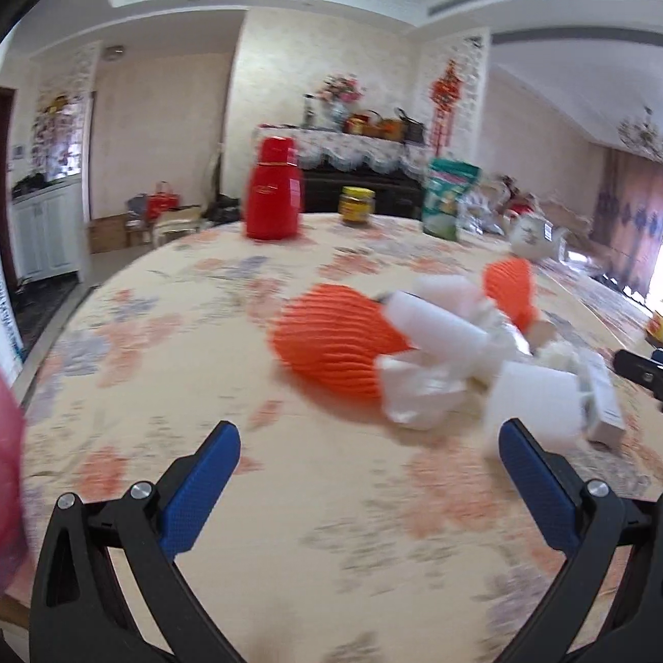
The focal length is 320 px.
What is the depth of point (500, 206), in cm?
334.6
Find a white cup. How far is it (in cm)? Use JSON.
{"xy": [535, 408], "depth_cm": 18.6}
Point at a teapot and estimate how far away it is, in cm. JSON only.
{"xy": [532, 237], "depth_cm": 79.5}
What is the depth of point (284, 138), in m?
0.576
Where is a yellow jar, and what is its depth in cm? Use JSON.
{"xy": [356, 204], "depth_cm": 82.3}
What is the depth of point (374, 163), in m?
2.433
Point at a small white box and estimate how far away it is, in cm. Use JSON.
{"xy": [604, 403], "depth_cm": 24.7}
